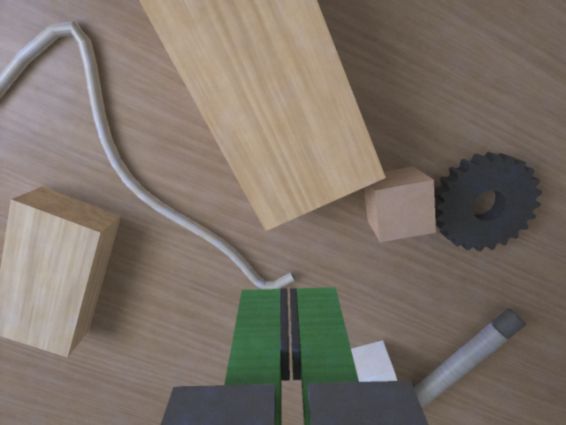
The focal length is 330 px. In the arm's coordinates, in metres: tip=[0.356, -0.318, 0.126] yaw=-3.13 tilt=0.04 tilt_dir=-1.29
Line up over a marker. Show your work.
Marker: at (469, 356)
Going straight down, the gripper lands at: (288, 228)
Offset right in the image ≈ 0.107 m
Offset up in the image ≈ -0.082 m
Image right, in the arm's axes = (cos(yaw), sin(yaw)) = (cos(-3.13), sin(-3.13)) = (-1.000, -0.012)
Image up, in the arm's axes = (-sin(yaw), cos(yaw)) = (0.012, -1.000)
Move = offset right × image right + offset up × image up = 0.107 × (-1.000, -0.012) + (-0.082) × (0.012, -1.000) = (-0.108, 0.081) m
Target = tip + move = (0.356, -0.318) + (-0.108, 0.081) = (0.248, -0.237) m
Length of the move = √((-0.108)² + 0.081²) = 0.135 m
Lined up already (within 0.02 m)? 0.135 ≥ 0.02, so no
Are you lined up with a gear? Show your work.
Gear: at (503, 210)
Going straight down, the gripper lands at: (288, 228)
Offset right in the image ≈ 0.110 m
Offset up in the image ≈ 0.011 m
Image right, in the arm's axes = (cos(yaw), sin(yaw)) = (cos(-3.13), sin(-3.13)) = (-1.000, -0.012)
Image up, in the arm's axes = (-sin(yaw), cos(yaw)) = (0.012, -1.000)
Move = offset right × image right + offset up × image up = 0.110 × (-1.000, -0.012) + 0.011 × (0.012, -1.000) = (-0.110, -0.012) m
Target = tip + move = (0.356, -0.318) + (-0.110, -0.012) = (0.246, -0.330) m
Length of the move = √((-0.110)² + (-0.012)²) = 0.111 m
Lined up (within 0.02 m)? 0.111 ≥ 0.02, so no
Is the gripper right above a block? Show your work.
Block: at (401, 204)
Going straight down, the gripper lands at: (288, 228)
Offset right in the image ≈ 0.051 m
Offset up in the image ≈ 0.021 m
Image right, in the arm's axes = (cos(yaw), sin(yaw)) = (cos(-3.13), sin(-3.13)) = (-1.000, -0.012)
Image up, in the arm's axes = (-sin(yaw), cos(yaw)) = (0.012, -1.000)
Move = offset right × image right + offset up × image up = 0.051 × (-1.000, -0.012) + 0.021 × (0.012, -1.000) = (-0.051, -0.022) m
Target = tip + move = (0.356, -0.318) + (-0.051, -0.022) = (0.305, -0.340) m
Length of the move = √((-0.051)² + (-0.022)²) = 0.056 m
Lined up (within 0.02 m)? 0.056 ≥ 0.02, so no
